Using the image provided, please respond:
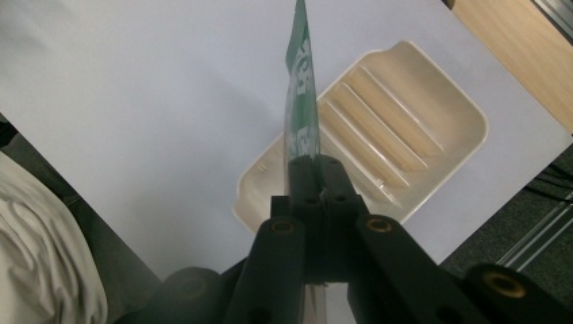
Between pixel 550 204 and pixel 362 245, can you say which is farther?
pixel 550 204

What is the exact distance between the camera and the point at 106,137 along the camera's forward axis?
0.377 meters

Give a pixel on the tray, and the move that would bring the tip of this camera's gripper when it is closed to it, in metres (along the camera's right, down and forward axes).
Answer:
(433, 101), offset (0.149, -0.071, 0.201)

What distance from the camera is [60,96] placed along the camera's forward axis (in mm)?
378

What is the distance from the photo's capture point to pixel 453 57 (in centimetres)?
35.5

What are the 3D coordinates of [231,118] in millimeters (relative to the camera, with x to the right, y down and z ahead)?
(-68, -55, 369)

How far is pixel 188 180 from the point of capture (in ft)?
1.230

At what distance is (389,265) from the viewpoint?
0.192ft

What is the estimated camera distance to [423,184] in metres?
0.291

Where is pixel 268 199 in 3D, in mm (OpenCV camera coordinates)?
(-22, 47, 367)

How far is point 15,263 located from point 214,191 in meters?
0.305

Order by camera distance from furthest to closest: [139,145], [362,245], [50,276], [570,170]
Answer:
[570,170], [50,276], [139,145], [362,245]

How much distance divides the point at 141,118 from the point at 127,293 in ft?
1.074

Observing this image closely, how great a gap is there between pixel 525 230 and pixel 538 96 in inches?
33.51

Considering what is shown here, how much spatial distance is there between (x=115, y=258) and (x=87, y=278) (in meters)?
0.051

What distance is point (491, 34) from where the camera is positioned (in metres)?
0.363

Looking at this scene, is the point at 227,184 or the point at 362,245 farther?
the point at 227,184

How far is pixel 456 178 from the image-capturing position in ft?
1.174
